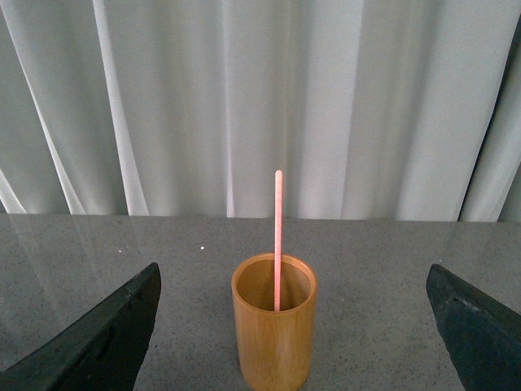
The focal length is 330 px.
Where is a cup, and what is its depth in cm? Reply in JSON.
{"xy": [273, 340], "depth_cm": 29.6}
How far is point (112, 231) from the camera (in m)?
0.612
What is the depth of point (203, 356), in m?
0.388
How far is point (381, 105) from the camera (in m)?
0.531
